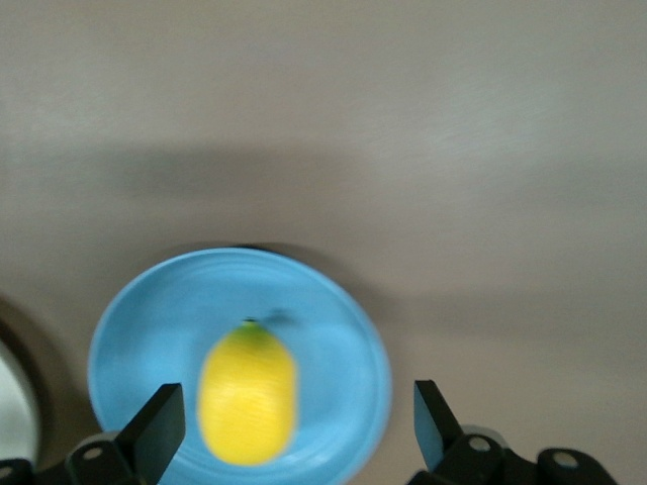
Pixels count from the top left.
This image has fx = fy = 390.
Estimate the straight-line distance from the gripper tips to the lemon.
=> Approximately 2.8in.
